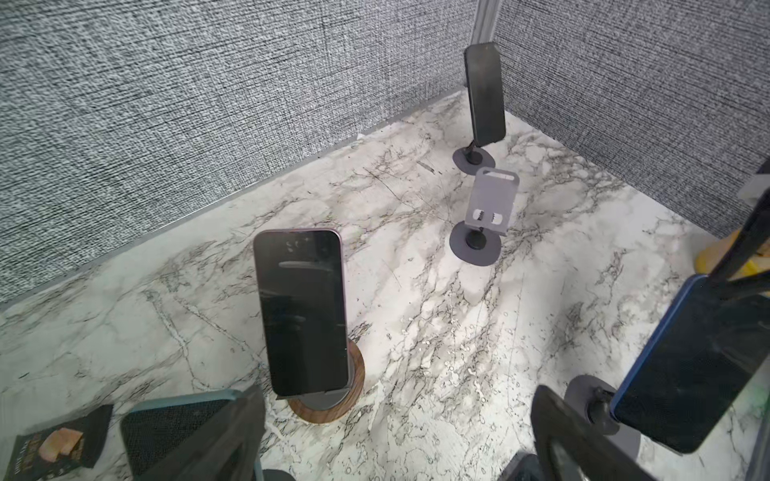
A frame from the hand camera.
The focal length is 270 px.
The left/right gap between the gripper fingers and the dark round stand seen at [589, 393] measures 23 centimeters to the right.
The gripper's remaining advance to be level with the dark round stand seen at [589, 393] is 15 centimeters.
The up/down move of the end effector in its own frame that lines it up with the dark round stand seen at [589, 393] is 21 centimeters down.
